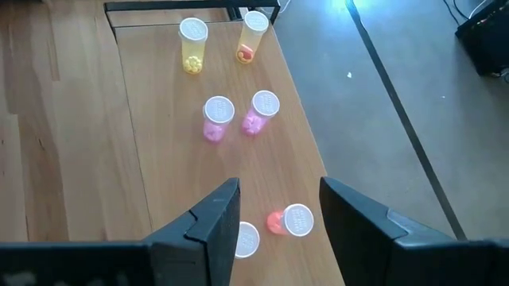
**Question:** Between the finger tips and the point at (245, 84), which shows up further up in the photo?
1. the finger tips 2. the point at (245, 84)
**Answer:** 2.

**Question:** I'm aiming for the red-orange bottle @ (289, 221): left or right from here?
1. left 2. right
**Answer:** 2.

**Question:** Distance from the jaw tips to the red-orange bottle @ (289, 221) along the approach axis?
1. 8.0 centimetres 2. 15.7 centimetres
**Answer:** 1.

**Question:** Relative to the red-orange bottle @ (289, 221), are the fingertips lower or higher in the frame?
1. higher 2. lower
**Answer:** 1.

